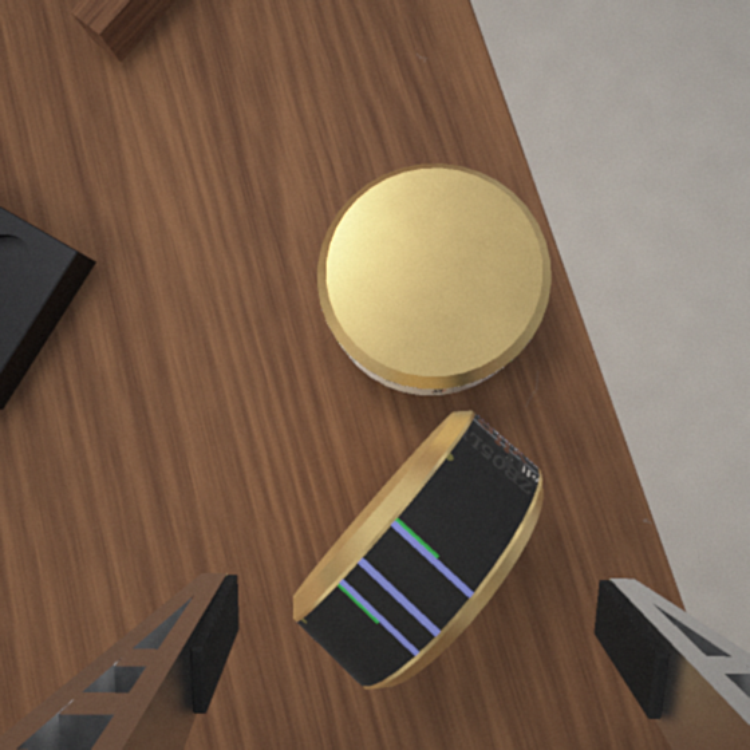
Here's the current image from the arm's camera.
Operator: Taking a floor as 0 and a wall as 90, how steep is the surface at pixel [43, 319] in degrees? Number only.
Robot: 89
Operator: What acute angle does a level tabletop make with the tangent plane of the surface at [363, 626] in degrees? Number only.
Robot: 28
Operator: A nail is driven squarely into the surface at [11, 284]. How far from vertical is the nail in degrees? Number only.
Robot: 0
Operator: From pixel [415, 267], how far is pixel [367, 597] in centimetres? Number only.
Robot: 11
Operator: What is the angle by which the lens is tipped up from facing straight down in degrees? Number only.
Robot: 8
